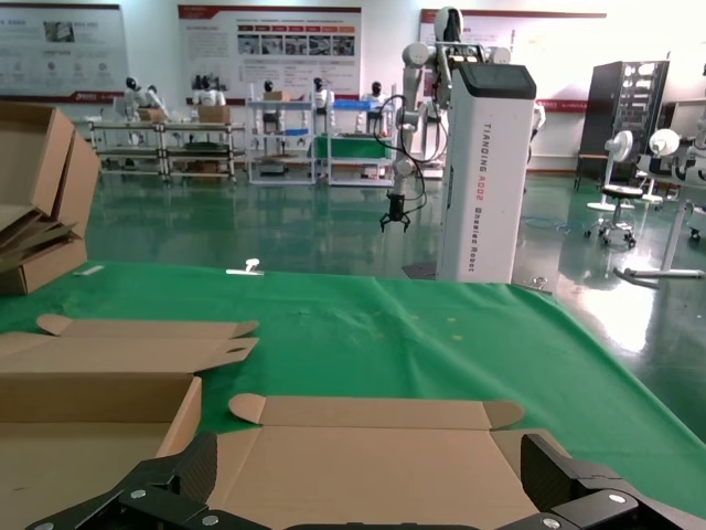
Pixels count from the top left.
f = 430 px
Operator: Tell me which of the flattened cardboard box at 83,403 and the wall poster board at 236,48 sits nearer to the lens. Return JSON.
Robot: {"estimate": "flattened cardboard box"}
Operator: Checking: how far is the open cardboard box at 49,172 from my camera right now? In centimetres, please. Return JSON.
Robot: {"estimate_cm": 70.3}
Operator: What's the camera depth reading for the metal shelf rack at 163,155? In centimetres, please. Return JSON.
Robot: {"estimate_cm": 563.5}
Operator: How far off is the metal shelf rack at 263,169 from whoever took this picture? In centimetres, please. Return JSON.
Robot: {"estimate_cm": 584.9}
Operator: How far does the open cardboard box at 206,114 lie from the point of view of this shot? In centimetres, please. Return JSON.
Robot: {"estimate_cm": 536.7}
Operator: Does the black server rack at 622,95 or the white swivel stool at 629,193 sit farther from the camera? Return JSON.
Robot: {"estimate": "black server rack"}
